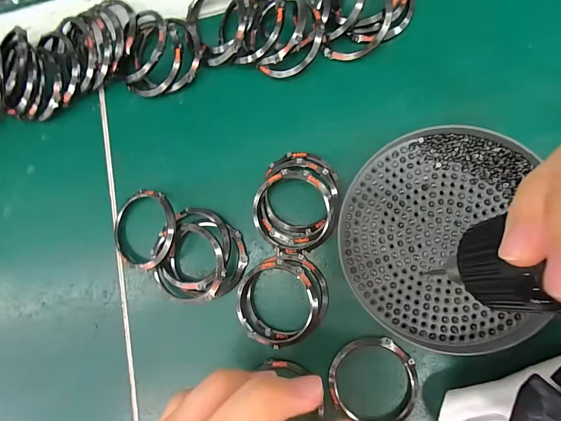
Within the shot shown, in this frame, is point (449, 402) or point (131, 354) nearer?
point (449, 402)

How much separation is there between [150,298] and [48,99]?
142 millimetres

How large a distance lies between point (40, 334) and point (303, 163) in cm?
19.7

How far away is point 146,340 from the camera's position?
20.8 centimetres

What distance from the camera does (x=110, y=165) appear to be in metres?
0.217

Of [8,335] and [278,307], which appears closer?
[278,307]

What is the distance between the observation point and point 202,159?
21.0 cm

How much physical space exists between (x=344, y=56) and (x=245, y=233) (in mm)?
122

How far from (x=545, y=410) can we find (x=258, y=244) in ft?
0.487

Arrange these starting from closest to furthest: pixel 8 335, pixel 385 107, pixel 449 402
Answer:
pixel 449 402
pixel 385 107
pixel 8 335

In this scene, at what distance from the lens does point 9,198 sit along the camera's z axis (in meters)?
0.226

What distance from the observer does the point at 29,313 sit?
0.217 metres

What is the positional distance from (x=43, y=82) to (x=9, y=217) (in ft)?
0.299

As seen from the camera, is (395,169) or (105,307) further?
(105,307)

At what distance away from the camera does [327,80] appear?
20.3 centimetres

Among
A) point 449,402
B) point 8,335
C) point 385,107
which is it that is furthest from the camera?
point 8,335

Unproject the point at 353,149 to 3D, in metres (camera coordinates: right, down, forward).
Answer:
(0.045, -0.037, 0.199)

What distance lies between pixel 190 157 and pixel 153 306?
96 millimetres

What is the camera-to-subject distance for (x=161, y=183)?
0.685ft

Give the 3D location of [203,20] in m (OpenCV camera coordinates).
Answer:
(-0.051, -0.125, 0.219)

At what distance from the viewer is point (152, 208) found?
0.209m

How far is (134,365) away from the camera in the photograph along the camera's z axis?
0.203 m

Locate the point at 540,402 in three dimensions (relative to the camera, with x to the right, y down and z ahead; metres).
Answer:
(0.102, 0.075, 0.125)
